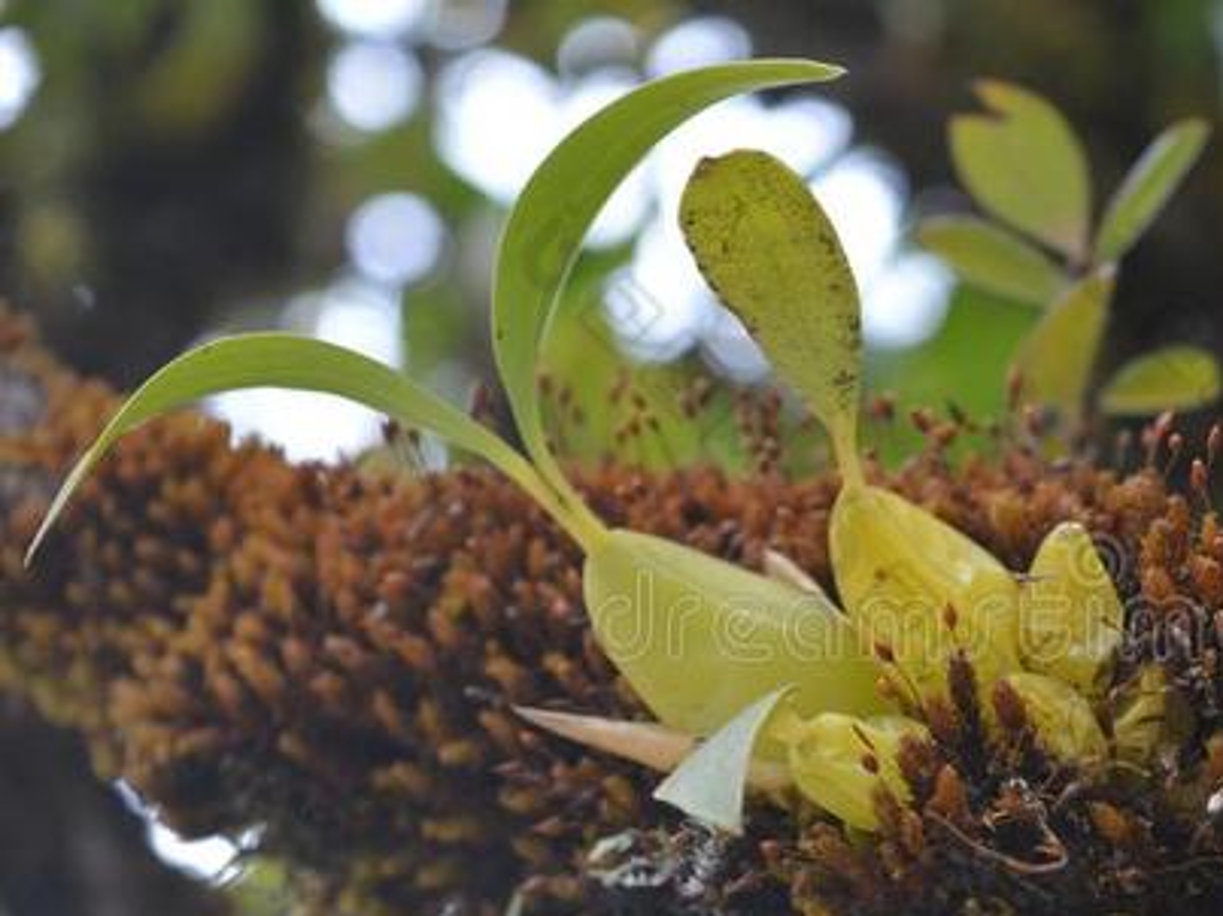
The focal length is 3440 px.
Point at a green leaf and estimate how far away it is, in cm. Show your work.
Pixel: (308, 377)
Endpoints: (132, 395), (587, 529)
Apparent span = sqrt((587 - 132)^2 + (529 - 395)^2) = 474 px
True span ≈ 4.7 cm
Depth = focal length * true span / apparent span = 3440 * 4.7 / 474 = 34.1 cm
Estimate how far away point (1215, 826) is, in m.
0.339
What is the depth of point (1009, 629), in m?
0.351
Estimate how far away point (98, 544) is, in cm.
43.3
